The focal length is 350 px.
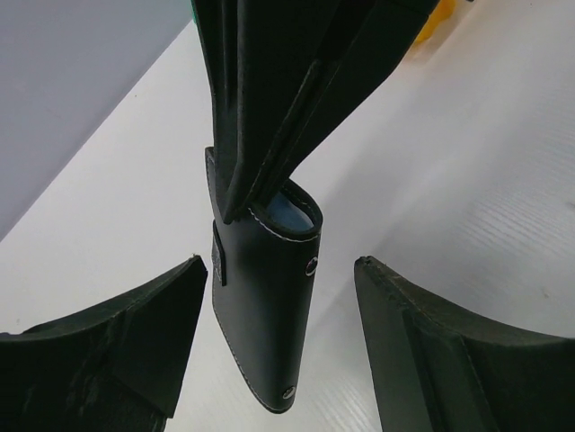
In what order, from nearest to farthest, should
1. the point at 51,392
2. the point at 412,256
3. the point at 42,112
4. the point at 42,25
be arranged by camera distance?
the point at 51,392
the point at 412,256
the point at 42,25
the point at 42,112

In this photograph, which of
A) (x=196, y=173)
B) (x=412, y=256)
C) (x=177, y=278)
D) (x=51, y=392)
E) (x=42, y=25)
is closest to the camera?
(x=51, y=392)

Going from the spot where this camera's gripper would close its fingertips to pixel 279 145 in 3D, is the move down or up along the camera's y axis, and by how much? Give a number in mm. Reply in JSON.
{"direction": "up", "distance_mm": 41}

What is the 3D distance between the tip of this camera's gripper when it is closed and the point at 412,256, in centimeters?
15.5

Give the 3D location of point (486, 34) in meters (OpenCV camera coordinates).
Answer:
(0.178, -0.168, 0.314)

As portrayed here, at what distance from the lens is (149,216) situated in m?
0.44

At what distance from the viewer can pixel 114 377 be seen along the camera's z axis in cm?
7.9

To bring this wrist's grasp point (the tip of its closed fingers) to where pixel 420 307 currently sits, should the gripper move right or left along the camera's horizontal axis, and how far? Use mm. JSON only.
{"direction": "right", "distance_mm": 39}

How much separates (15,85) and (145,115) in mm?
186

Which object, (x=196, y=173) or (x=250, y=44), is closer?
(x=250, y=44)

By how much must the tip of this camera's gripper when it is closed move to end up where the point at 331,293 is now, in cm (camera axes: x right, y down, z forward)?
(4.0, 4.1, 13.6)

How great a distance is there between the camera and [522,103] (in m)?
0.27

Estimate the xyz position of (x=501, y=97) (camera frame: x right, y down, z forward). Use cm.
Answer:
(17.3, -10.0, 28.4)

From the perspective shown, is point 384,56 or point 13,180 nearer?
point 384,56

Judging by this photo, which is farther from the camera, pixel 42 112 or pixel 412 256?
pixel 42 112

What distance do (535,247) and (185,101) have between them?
0.46 m

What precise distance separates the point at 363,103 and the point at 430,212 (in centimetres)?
13.8

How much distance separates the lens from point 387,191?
0.30m

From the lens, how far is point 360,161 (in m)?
0.32

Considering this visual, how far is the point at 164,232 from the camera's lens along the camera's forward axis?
0.41 meters

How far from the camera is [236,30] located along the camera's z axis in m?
0.10

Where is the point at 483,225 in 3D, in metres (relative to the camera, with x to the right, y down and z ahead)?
(0.140, 0.004, 0.252)

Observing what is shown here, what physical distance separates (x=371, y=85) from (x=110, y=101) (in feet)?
2.04

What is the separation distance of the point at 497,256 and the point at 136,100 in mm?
566

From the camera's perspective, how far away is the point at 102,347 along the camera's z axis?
7.4cm

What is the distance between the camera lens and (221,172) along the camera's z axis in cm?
12.2

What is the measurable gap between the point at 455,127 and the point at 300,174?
0.14 meters
